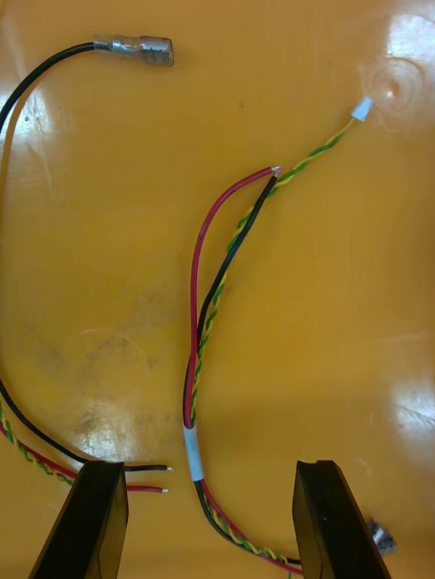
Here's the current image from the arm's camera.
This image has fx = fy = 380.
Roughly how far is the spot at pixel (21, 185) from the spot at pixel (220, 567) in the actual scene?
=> Somewhere around 17.4 centimetres.
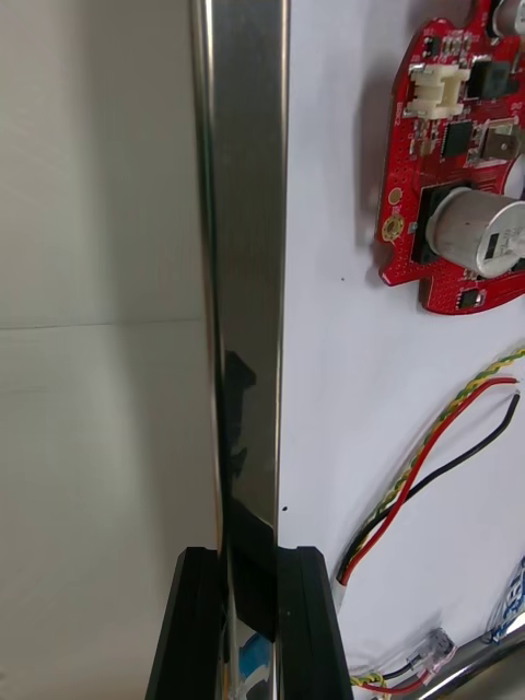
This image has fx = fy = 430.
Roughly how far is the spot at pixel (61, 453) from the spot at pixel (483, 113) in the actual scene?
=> Somewhere around 15.4 centimetres.
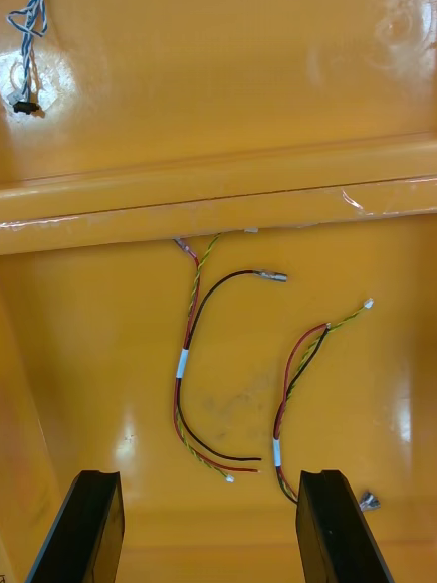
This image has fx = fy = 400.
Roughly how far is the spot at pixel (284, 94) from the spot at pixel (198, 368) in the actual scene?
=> Somewhere around 18.2 centimetres.
